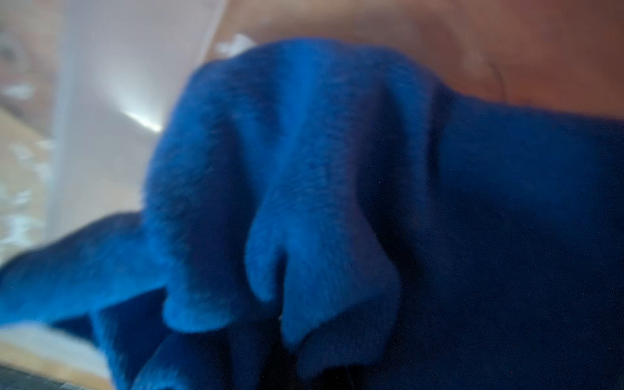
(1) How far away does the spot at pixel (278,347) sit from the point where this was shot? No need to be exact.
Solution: 8cm.
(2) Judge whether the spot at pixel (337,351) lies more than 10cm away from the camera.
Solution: No.
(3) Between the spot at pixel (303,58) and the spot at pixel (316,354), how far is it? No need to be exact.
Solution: 8cm.
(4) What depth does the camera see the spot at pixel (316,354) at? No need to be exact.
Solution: 7cm.
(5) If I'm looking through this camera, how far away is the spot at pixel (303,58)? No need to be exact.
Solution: 7cm.
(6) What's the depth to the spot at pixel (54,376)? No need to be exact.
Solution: 21cm.
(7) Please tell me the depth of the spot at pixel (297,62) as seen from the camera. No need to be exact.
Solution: 7cm.
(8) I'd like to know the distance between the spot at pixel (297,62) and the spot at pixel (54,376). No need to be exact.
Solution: 34cm.
